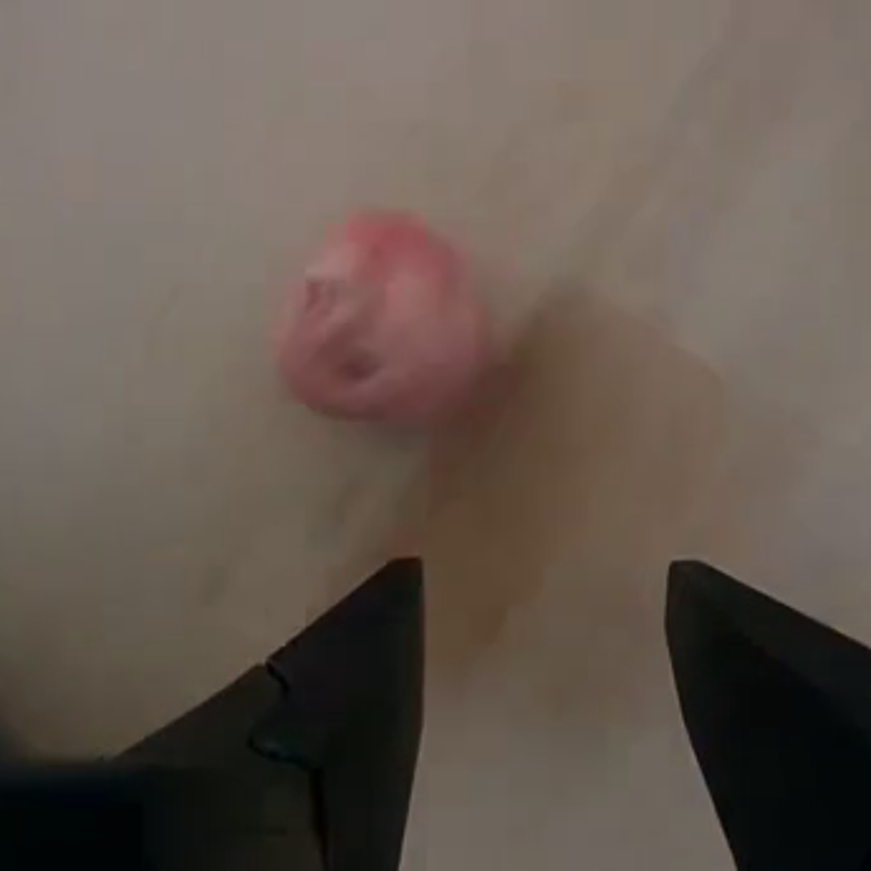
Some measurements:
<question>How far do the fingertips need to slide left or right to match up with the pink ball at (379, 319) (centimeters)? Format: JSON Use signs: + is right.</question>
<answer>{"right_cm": -2.2}</answer>
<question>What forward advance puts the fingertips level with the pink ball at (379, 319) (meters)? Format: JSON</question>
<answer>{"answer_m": 0.009}</answer>
